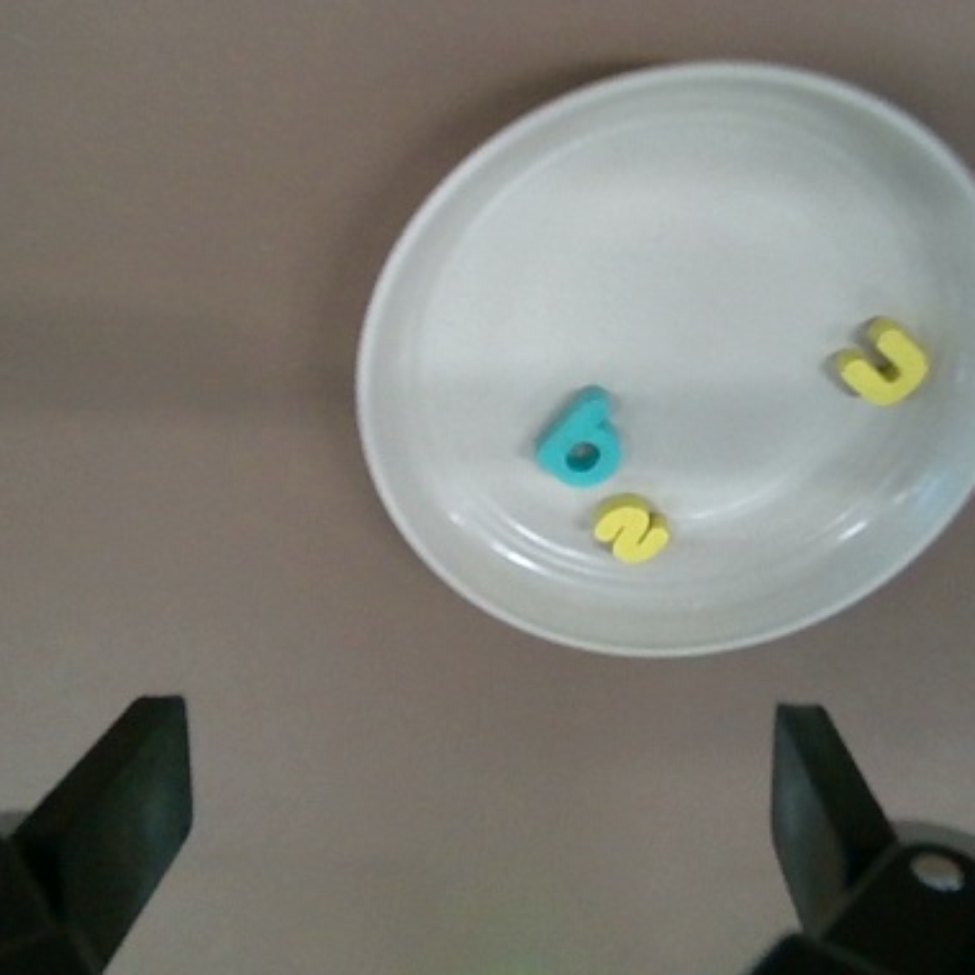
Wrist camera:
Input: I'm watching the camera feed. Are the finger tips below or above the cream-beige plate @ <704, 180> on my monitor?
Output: The finger tips appear below the cream-beige plate @ <704, 180> in the picture.
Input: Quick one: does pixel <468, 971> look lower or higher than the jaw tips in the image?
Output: In the image, pixel <468, 971> appears lower than the jaw tips.
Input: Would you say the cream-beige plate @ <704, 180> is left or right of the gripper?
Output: Hmm, right.
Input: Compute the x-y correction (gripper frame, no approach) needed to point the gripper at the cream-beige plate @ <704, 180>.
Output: You'd move 6 cm to the right and 10 cm up.
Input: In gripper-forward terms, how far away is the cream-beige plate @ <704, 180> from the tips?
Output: Roughly 13 cm ahead of the tips.
